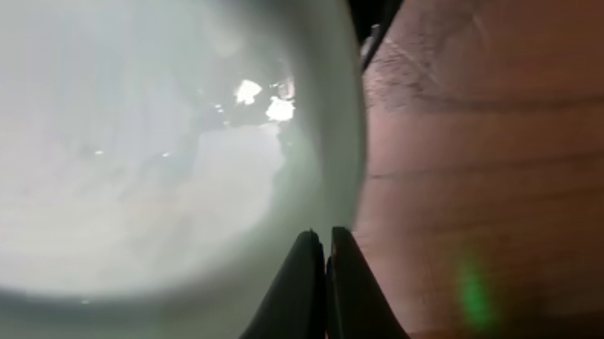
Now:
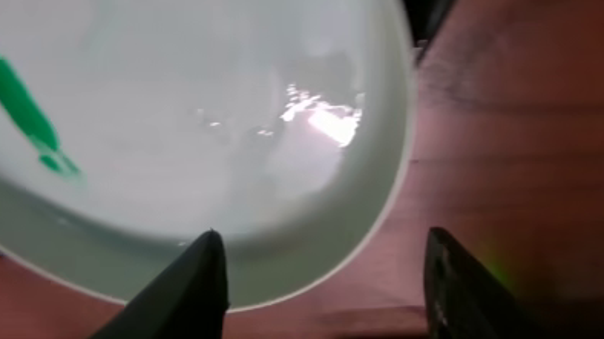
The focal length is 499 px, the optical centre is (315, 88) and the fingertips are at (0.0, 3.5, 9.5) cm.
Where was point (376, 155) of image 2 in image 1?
[317, 172]
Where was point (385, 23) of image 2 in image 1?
out of view
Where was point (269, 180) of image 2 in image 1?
[181, 215]
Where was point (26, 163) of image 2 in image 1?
out of view
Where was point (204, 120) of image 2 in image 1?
[82, 150]
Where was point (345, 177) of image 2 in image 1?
[282, 203]
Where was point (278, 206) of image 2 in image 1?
[196, 248]
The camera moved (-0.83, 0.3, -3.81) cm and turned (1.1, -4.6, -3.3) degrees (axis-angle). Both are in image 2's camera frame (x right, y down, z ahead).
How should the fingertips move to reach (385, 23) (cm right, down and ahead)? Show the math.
Match in image 1: out of view, so can't triangulate
Depth ≈ 13.6 cm
Right of the camera = (x − centre x) × depth / focal length = (385 − 315) × 13.6 / 499 = 1.9 cm
Down from the camera = (y − centre y) × depth / focal length = (23 − 88) × 13.6 / 499 = -1.8 cm
From the fingertips = (right, down, depth) − fingertips = (1.9, -1.8, 13.6) − (0.0, 3.5, 9.5) = (1.9, -5.3, 4.1) cm
Is that point where the fingertips would close? no
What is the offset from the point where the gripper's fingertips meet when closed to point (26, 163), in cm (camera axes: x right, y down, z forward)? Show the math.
Match in image 1: out of view, so can't triangulate
Depth ≈ 18.0 cm
Right of the camera = (x − centre x) × depth / focal length = (26 − 315) × 18.0 / 499 = -10.4 cm
Down from the camera = (y − centre y) × depth / focal length = (163 − 88) × 18.0 / 499 = 2.7 cm
From the fingertips = (right, down, depth) − fingertips = (-10.4, 2.7, 18.0) − (0.0, 3.5, 9.5) = (-10.4, -0.8, 8.5) cm
Is that point where the fingertips would close? no
